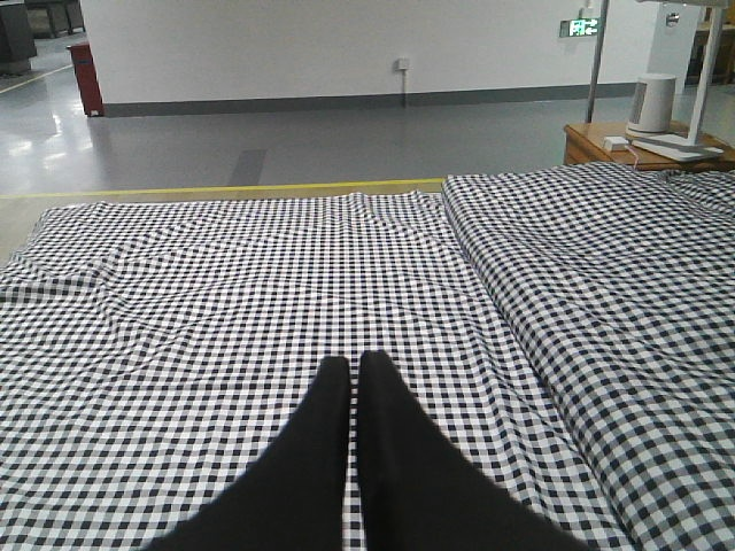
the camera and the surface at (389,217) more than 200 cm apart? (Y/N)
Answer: N
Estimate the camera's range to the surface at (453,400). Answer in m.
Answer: The camera is 0.772 m from the surface at (453,400).
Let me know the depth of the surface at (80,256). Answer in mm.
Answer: It's 1198 mm away.
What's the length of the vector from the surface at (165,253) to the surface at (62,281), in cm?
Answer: About 20.5 cm.
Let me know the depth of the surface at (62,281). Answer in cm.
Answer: Its depth is about 109.2 cm.
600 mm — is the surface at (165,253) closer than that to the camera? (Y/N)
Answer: N
